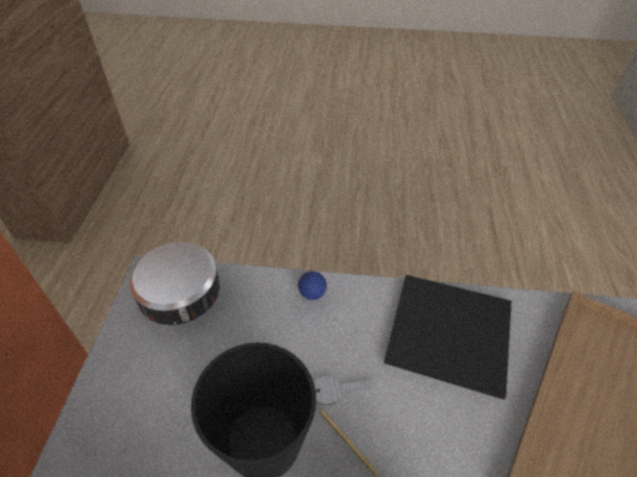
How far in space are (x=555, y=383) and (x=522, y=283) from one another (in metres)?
1.025

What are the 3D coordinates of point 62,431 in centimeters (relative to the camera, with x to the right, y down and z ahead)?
(-21.5, 16.2, 37.9)

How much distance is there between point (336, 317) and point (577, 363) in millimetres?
212

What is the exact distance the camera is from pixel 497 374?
1.367ft

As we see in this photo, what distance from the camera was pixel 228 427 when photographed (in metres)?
0.375

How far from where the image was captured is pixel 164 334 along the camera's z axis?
1.454ft

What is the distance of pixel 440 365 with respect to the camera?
1.382 ft

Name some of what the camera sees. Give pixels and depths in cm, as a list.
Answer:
- tile (451, 335): 44.1 cm
- can (175, 283): 44.1 cm
- key (337, 388): 40.7 cm

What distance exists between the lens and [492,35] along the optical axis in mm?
2419

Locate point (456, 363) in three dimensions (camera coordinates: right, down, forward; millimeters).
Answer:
(119, 110, 422)

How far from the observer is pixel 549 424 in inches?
15.42

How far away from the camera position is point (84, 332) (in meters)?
1.239

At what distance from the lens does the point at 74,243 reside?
4.783 feet

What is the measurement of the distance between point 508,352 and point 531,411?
0.176 feet

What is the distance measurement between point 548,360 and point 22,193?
139.4 cm
